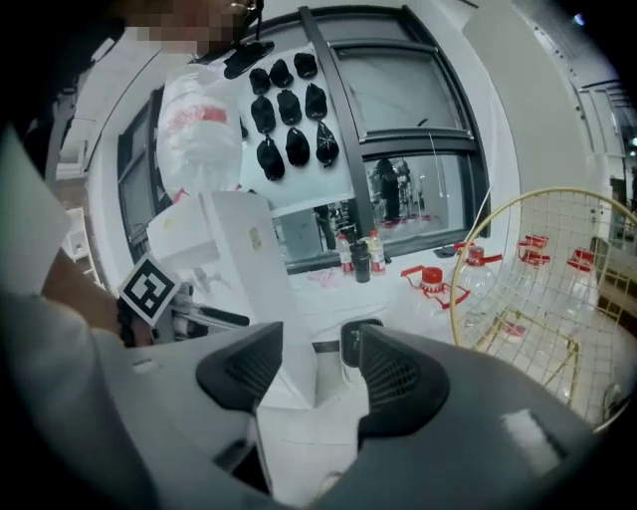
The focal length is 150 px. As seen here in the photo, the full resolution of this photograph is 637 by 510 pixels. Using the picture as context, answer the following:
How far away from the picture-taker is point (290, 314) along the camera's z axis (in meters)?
0.519

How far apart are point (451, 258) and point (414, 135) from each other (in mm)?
730

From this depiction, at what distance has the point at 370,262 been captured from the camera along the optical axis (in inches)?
27.87

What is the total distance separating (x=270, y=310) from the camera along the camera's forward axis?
387mm

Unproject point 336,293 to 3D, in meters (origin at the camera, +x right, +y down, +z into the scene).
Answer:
(0.064, 0.198, 0.680)

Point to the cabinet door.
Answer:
[289,428]

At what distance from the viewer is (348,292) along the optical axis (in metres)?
0.670

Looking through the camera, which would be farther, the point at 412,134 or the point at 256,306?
the point at 412,134

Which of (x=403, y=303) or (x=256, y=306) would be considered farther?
(x=403, y=303)

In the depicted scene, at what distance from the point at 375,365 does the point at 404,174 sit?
1.108 m

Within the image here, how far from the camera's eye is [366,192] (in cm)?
75.6

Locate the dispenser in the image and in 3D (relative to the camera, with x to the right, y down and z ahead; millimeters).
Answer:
[239,249], at (-186, -2, 309)

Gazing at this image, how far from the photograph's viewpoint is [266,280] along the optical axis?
15.97 inches

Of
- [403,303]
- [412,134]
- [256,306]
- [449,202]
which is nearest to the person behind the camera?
[256,306]

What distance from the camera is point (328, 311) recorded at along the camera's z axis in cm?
69.8

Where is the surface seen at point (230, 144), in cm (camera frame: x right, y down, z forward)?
(-26.4, -30.0, 33.7)

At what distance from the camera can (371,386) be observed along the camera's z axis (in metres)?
0.075

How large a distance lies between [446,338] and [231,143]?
0.822m

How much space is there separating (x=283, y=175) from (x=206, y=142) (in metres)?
0.606
